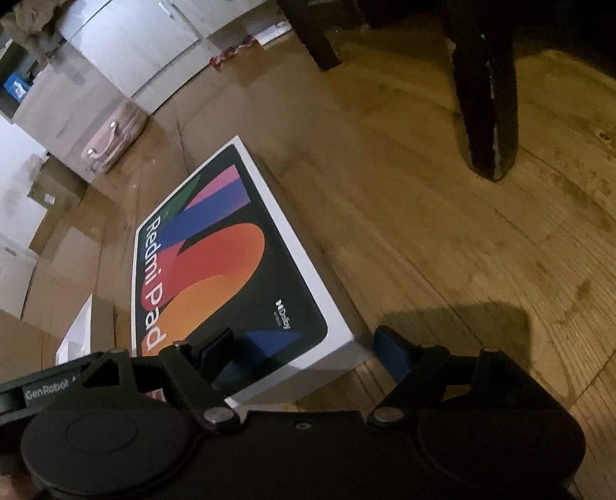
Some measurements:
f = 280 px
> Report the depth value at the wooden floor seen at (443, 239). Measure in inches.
That's 6.8 in.
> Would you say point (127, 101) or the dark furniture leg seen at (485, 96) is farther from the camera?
Probably point (127, 101).
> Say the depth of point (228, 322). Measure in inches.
6.9 in, roughly.
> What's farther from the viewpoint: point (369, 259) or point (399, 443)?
Point (369, 259) is further away.
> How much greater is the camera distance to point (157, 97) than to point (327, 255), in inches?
About 27.8 in further away.
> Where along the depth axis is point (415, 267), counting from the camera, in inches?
It's 6.8 in away.
